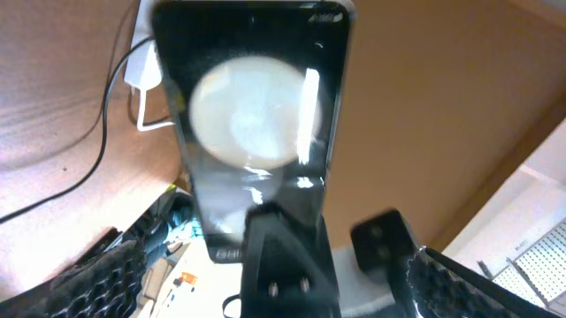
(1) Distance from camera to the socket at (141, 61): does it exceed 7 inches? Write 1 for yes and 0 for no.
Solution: 1
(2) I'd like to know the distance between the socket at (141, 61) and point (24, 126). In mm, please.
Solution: Roughly 149 millimetres
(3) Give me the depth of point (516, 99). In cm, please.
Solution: Roughly 67.1 centimetres
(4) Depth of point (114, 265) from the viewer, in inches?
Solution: Roughly 3.1 inches
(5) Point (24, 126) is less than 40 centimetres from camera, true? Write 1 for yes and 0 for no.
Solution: 1
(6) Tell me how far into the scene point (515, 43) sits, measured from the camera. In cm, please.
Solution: Roughly 62.8 centimetres
